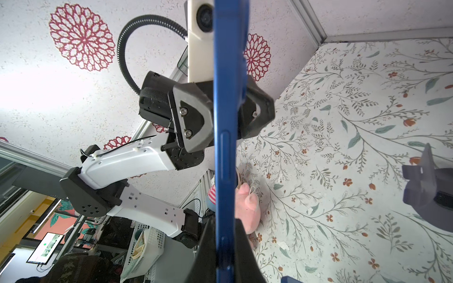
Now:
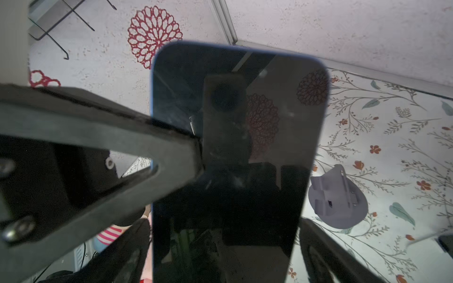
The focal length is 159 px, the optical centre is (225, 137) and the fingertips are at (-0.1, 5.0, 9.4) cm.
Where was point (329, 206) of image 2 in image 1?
[423, 194]
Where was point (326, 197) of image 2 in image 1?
[422, 188]
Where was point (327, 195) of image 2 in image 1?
[423, 185]
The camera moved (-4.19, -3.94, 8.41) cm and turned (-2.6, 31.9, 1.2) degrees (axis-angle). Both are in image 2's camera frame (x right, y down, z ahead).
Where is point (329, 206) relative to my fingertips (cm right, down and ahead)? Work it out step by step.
Match in image 1: (423, 194)
Lens distortion: small
With the camera's turn undone = (423, 194) rotated by (2.6, -31.9, -1.2) degrees = (280, 166)
Shift in x = 280 - 329 = -49 px
Pixels from centre = 280 - 225 = 55 px
Depth = (focal length * move right - pixels from centre * move ahead) / shift = (159 * (-4.19) - 55 * 8.41) / (-49) = (-666.21 - 462.55) / (-49) = -1128.76 / (-49) = 23.0 cm
Right of the camera: about 15.2 cm
Down from the camera: about 9.4 cm
From the fingertips = (right, down, depth) - fingertips = (15.2, 9.4, 23.0) - (-0.1, 5.0, 9.4) = (15.3, 4.4, 13.6) cm
Between the fingers? no
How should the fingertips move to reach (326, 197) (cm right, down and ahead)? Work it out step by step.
Match in image 1: (422, 188)
Lens distortion: small
With the camera's turn undone = (422, 188) rotated by (2.6, -31.9, -1.2) degrees = (280, 162)
Shift in x = 280 - 326 = -46 px
Pixels from centre = 280 - 225 = 55 px
Depth = (focal length * move right - pixels from centre * move ahead) / shift = (159 * (-4.19) - 55 * 8.41) / (-46) = (-666.21 - 462.55) / (-46) = -1128.76 / (-46) = 24.5 cm
Right of the camera: about 15.7 cm
Down from the camera: about 8.9 cm
From the fingertips = (right, down, depth) - fingertips = (15.7, 8.9, 24.5) - (-0.1, 5.0, 9.4) = (15.8, 3.9, 15.1) cm
Between the fingers? no
